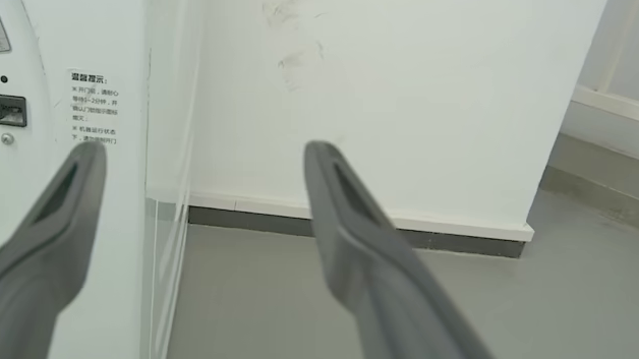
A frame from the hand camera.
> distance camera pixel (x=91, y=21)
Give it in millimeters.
268 mm
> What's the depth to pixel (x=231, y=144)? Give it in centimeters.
98.2 cm
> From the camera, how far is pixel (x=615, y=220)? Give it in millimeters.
1384 mm
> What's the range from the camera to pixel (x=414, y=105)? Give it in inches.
38.6 in
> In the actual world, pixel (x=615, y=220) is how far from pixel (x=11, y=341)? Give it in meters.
1.509 m
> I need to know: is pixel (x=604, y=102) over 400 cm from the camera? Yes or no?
no
